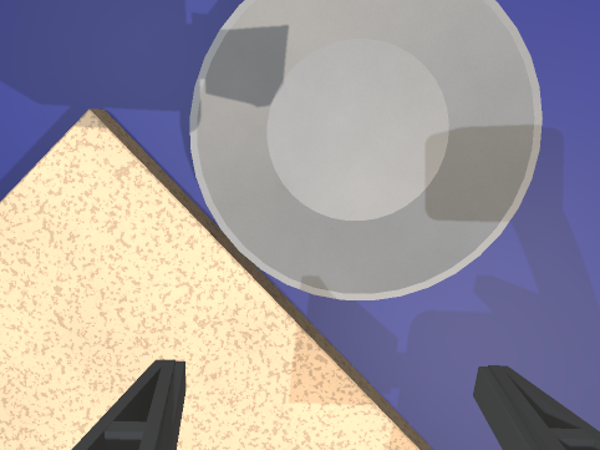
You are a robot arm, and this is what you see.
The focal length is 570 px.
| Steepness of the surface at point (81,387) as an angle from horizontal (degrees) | 0 |
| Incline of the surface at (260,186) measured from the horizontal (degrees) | 30 |
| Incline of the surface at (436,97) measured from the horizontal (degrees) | 1 |
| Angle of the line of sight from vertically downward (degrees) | 11 |
